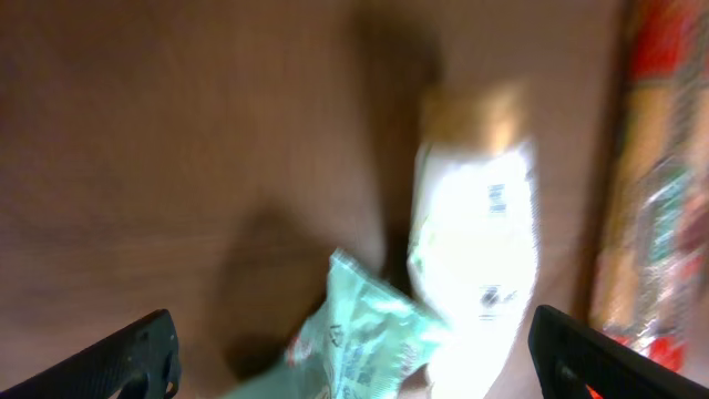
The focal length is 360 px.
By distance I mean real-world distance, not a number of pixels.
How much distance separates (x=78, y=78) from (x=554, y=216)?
0.933ft

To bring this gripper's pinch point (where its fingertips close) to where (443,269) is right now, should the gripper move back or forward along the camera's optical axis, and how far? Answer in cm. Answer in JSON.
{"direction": "forward", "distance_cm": 8.9}

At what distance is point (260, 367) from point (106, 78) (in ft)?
0.517

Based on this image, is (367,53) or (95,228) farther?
(367,53)

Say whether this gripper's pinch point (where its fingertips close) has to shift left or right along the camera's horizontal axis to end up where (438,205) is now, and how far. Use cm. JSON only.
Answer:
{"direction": "right", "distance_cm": 4.2}

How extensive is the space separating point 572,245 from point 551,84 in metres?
0.122

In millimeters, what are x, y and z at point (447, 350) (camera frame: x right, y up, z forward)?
(49, -80, 191)

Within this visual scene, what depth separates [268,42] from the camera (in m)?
0.163

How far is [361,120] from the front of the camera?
188 mm

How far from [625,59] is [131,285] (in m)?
0.335

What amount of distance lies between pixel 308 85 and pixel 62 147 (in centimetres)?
10.6

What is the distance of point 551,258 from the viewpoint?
0.266 meters

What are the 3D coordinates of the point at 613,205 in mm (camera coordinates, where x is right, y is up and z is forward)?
(193, -4, 267)

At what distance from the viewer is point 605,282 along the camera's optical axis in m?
0.276

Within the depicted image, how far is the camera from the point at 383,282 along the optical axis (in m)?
0.214

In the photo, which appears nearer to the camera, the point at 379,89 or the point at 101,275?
the point at 101,275

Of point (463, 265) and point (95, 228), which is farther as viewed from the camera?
point (463, 265)

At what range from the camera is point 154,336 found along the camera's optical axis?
0.085 m

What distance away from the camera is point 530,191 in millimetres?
243

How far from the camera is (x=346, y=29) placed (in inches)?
6.89

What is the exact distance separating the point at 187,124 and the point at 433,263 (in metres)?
0.134

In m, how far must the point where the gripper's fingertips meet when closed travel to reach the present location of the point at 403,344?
0.083

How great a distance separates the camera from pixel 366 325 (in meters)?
0.163

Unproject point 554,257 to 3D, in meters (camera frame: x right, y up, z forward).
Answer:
(0.148, -0.043, 0.266)

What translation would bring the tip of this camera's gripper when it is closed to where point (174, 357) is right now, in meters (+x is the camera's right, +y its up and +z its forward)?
(-0.048, -0.008, 0.000)

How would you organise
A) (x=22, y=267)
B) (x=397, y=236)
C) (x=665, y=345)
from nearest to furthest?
(x=22, y=267), (x=397, y=236), (x=665, y=345)

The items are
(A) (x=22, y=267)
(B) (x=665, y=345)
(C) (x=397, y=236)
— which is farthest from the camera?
(B) (x=665, y=345)
